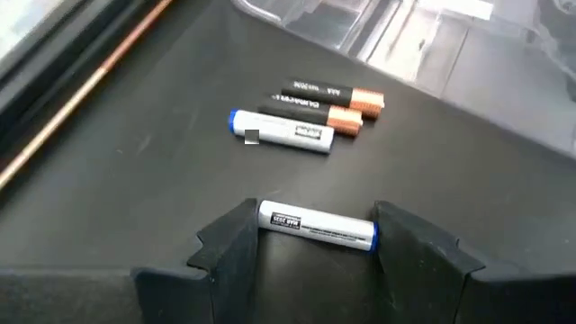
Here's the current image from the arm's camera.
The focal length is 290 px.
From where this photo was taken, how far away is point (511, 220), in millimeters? The camera is 111 millimeters from point (511, 220).
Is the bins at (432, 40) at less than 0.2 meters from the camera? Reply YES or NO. YES
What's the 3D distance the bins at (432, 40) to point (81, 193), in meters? Somewhere around 0.176 meters.
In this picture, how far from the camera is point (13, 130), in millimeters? Maybe 128 millimeters.
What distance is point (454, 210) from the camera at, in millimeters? Around 113 millimeters.
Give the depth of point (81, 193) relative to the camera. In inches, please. Looks like 4.9 inches.
